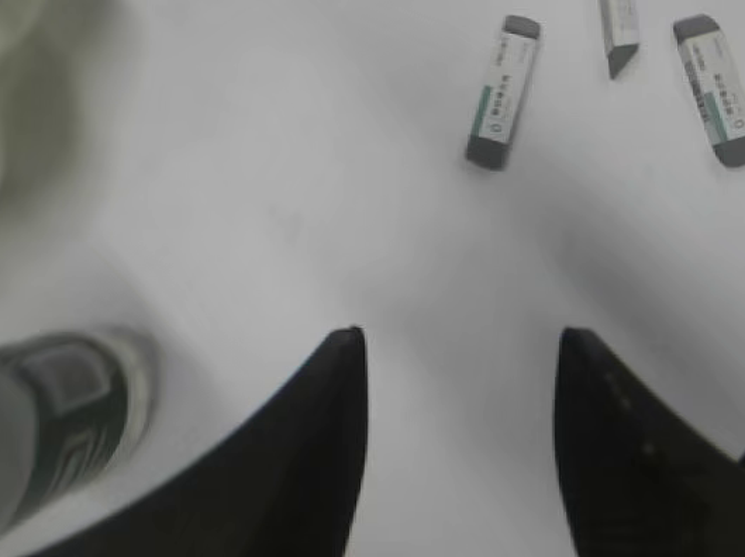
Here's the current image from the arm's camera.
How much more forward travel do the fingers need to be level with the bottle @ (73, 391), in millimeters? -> Around 82 mm forward.
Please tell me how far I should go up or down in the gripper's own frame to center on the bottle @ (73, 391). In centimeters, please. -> It's 6.0 cm down.
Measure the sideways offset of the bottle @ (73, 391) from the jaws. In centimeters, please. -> Maybe 11.9 cm left.
